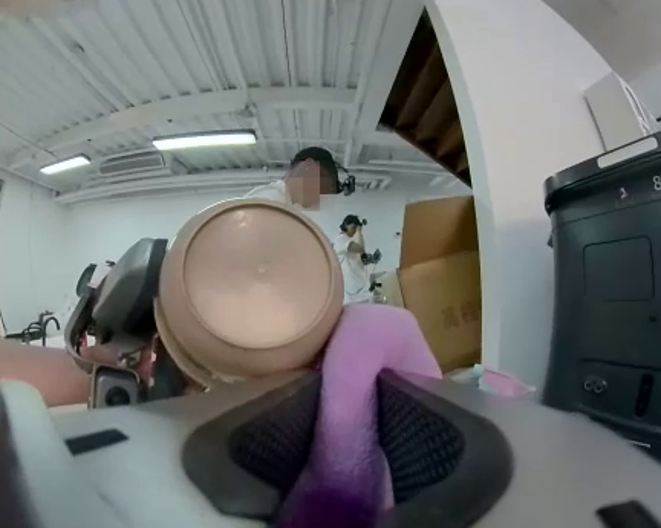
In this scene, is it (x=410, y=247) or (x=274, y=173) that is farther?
(x=274, y=173)

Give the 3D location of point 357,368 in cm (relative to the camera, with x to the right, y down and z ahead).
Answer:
(1.1, 4.6, 9.8)

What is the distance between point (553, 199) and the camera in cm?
39.9

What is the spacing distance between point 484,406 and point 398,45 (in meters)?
1.900

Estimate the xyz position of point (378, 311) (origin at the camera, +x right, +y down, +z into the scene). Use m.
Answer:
(0.023, 0.023, 0.111)

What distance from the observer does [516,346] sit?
588 millimetres

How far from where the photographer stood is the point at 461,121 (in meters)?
0.735

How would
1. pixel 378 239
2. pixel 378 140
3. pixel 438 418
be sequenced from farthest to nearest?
pixel 378 239 → pixel 378 140 → pixel 438 418

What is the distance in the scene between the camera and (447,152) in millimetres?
1993

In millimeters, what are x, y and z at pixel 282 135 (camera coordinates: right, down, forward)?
(-614, -1578, 2612)

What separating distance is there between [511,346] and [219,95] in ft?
9.165

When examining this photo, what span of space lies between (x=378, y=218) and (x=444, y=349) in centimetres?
280.8

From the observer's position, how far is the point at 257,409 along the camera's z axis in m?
0.067

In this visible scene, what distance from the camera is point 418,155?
2621 mm

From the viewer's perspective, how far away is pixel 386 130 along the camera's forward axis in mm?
2146

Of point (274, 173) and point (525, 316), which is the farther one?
point (274, 173)

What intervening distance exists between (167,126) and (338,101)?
6.650 ft

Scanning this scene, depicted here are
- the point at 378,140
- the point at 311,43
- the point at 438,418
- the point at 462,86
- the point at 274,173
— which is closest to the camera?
the point at 438,418

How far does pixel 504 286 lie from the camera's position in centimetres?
60.3

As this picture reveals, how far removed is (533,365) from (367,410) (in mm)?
864

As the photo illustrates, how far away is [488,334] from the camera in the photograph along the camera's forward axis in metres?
0.650

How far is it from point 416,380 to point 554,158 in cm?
114.0

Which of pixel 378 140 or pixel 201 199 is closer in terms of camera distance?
pixel 378 140
